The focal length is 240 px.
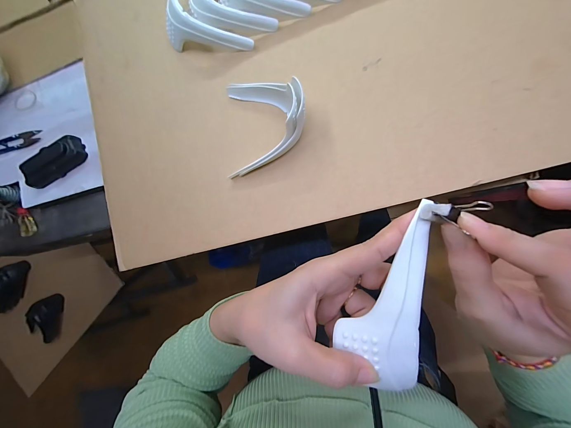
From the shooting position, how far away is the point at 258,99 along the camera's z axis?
27.0 cm

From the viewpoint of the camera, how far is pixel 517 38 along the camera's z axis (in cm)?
23.9

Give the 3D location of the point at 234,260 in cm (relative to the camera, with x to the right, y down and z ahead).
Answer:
(-20.3, 18.5, 95.3)

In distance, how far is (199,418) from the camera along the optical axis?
0.690 ft

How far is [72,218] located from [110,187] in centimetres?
22.2

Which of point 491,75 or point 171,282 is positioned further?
point 171,282

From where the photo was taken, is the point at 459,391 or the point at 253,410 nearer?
the point at 253,410

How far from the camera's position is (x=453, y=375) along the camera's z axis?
0.63 m

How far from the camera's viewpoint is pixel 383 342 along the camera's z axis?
5.85 inches

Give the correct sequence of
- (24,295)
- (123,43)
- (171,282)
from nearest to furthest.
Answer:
(123,43)
(24,295)
(171,282)

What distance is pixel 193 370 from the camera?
231mm

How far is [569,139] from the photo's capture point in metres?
0.23

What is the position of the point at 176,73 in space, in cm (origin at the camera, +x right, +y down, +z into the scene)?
(-13.7, -17.7, 30.2)

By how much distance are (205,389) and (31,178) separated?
456 millimetres

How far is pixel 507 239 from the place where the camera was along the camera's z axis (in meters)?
0.12

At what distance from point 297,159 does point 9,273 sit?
3.315 ft

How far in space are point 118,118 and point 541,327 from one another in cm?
42.1

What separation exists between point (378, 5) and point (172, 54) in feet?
0.82

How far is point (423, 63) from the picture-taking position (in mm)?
250

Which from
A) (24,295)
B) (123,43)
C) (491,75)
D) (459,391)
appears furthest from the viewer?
(24,295)

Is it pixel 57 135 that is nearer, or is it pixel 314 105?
pixel 314 105

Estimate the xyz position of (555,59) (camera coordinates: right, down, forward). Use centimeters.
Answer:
(26.1, -14.9, 23.2)
